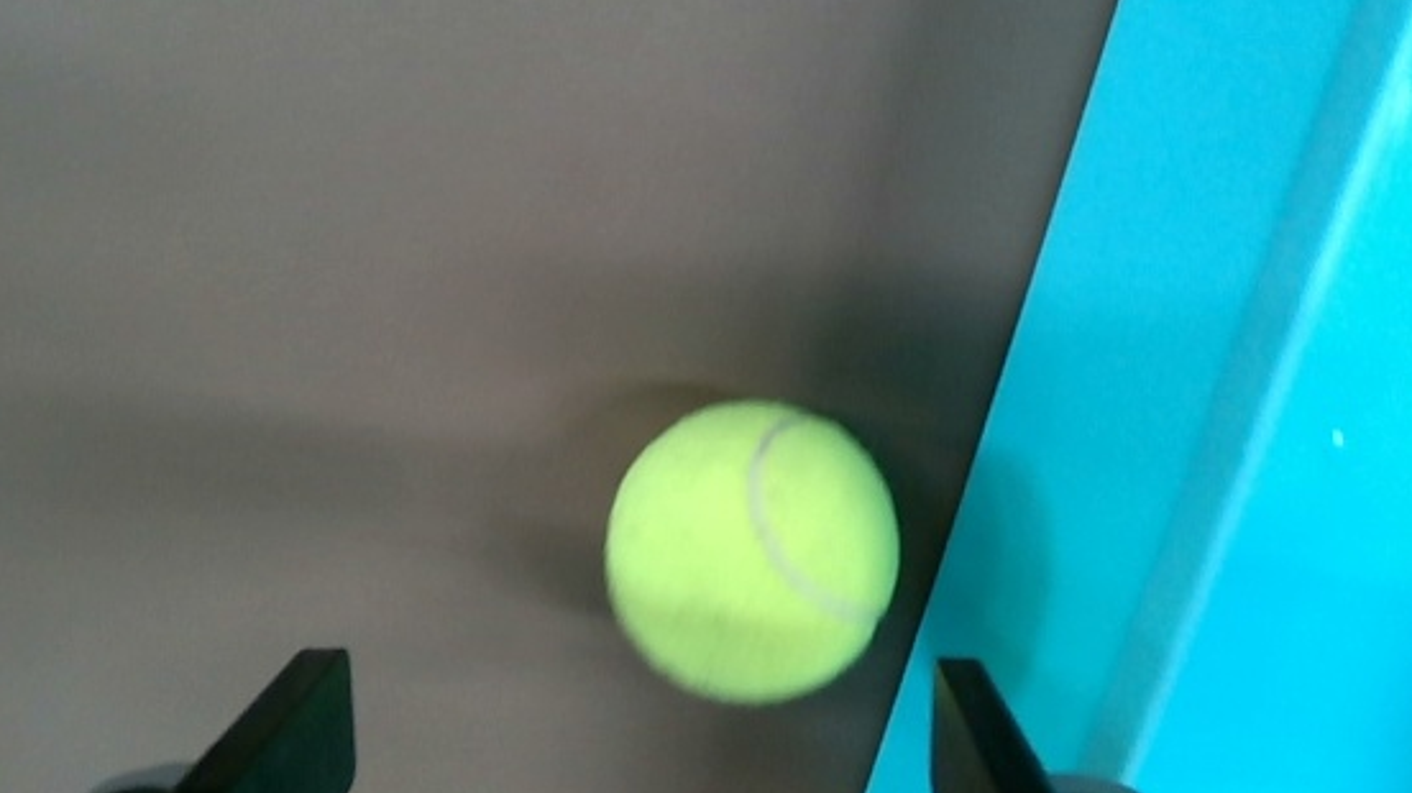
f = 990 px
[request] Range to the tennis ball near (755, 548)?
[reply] 8.5 in
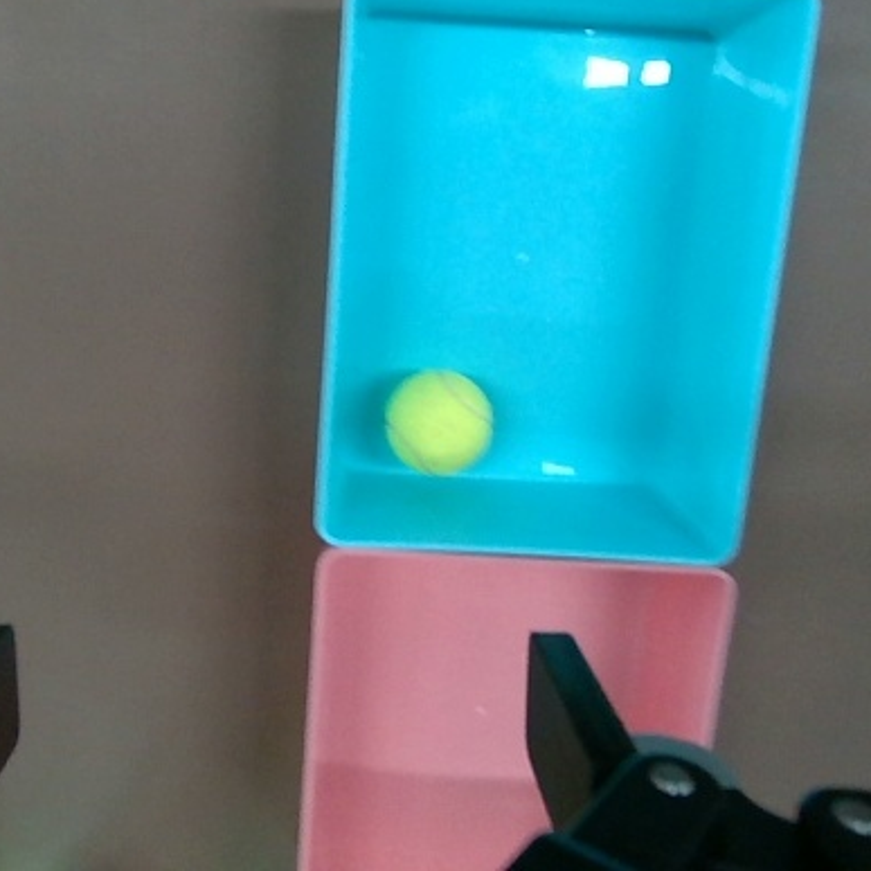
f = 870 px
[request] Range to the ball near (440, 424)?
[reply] 20.7 in
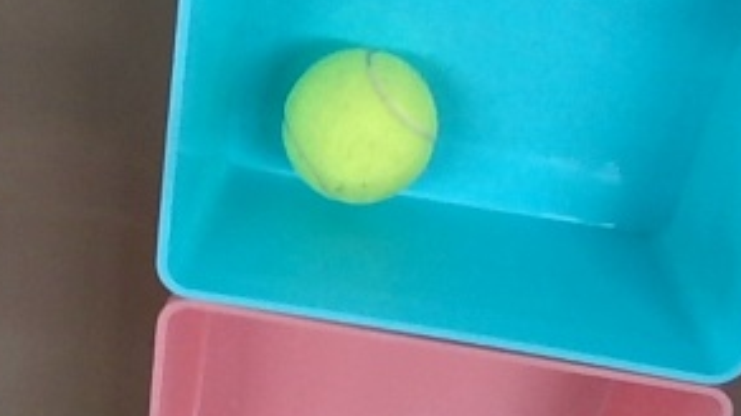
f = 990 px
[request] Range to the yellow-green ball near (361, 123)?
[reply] 15.5 in
